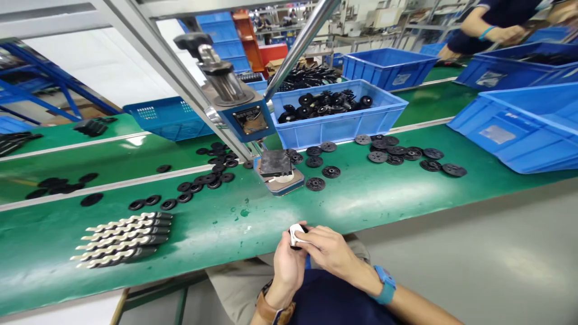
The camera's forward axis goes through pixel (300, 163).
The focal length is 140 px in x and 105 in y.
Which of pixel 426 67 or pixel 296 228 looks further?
pixel 426 67

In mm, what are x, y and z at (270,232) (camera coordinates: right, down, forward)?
(-82, 252, 396)

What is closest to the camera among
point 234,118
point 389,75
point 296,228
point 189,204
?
point 234,118

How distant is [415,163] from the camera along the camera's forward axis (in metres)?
0.502

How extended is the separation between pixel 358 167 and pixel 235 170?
462 millimetres

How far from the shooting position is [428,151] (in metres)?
0.519

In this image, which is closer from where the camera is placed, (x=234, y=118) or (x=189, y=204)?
(x=234, y=118)

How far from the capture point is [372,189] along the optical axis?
45.7 cm

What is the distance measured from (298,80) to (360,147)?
1.954 ft

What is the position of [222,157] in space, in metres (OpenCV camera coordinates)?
(-0.321, -0.032, 0.592)

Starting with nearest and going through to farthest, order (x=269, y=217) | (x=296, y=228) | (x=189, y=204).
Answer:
(x=296, y=228)
(x=269, y=217)
(x=189, y=204)

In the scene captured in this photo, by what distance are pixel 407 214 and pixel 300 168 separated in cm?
36.0

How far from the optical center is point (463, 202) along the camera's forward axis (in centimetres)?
40.7

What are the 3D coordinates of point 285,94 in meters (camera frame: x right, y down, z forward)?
(-0.073, -0.430, 0.675)

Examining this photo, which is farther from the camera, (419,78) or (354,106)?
(419,78)

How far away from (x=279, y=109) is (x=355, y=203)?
0.639 meters

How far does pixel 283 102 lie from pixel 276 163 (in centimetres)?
51.2

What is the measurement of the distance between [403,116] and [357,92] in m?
1.691

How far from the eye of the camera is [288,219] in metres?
0.412

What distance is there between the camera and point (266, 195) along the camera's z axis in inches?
18.54

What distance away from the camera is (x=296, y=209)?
42.8 centimetres

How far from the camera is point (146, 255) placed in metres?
0.386

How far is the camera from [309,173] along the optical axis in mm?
504
